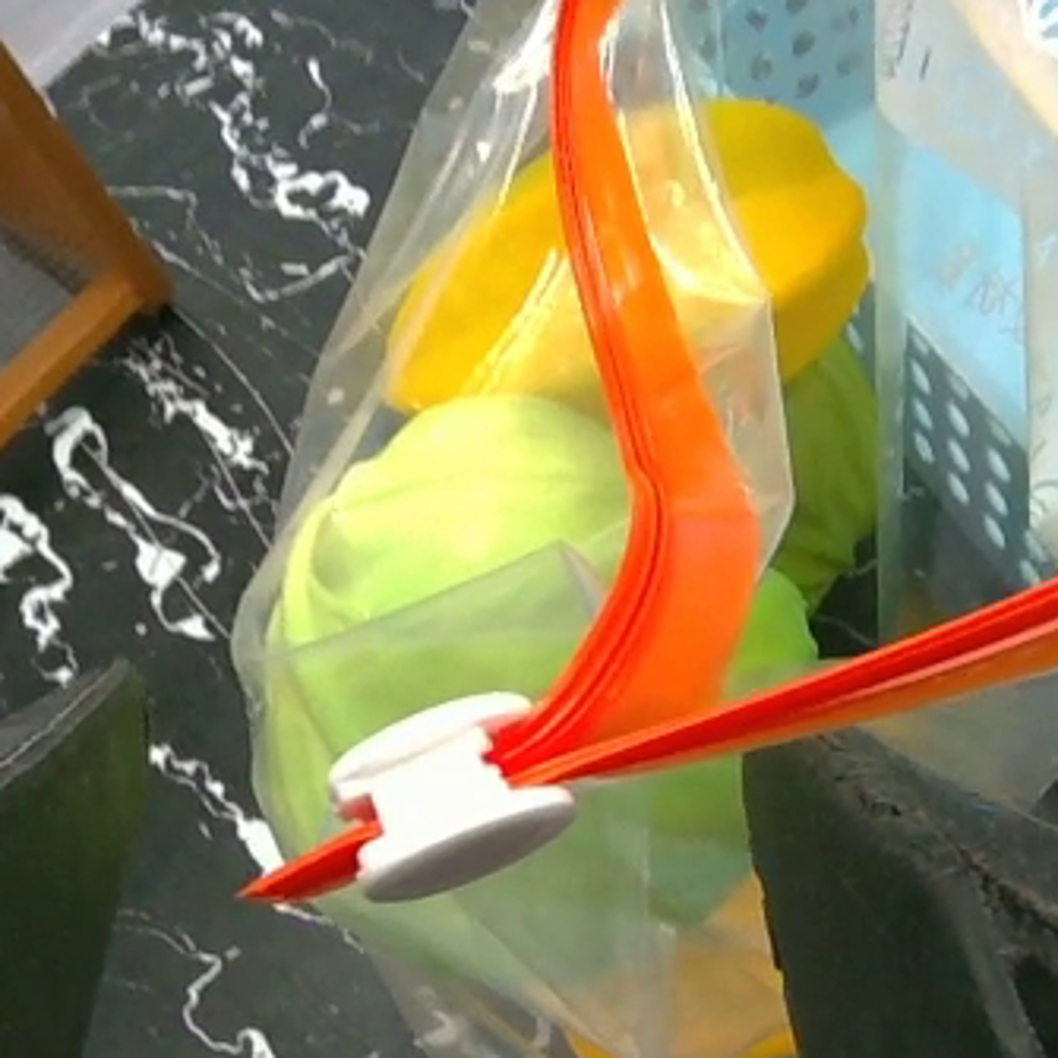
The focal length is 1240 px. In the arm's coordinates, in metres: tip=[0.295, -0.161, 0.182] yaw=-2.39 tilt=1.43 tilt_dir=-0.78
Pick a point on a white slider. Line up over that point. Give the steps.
White slider: at (450, 810)
Where the gripper would land: (638, 1010)
Offset right in the image ≈ 0.009 m, ignoring height (the point only appears left of the landing spot because of the viewpoint)
Offset up in the image ≈ -0.022 m, ignoring height (the point only appears above the landing spot because of the viewpoint)
Image right, in the arm's axes = (cos(yaw), sin(yaw)) = (cos(-2.39), sin(-2.39)) = (-0.731, -0.683)
Image up, in the arm's axes = (-sin(yaw), cos(yaw)) = (0.683, -0.731)
Move = offset right × image right + offset up × image up = 0.009 × (-0.731, -0.683) + (-0.022) × (0.683, -0.731) = (-0.022, 0.010) m
Goal = tip + move = (0.295, -0.161) + (-0.022, 0.010) = (0.273, -0.151) m
Length of the move = √((-0.022)² + 0.010²) = 0.024 m
Lined up before the move (within 0.02 m)? 0.024 ≥ 0.02, so no
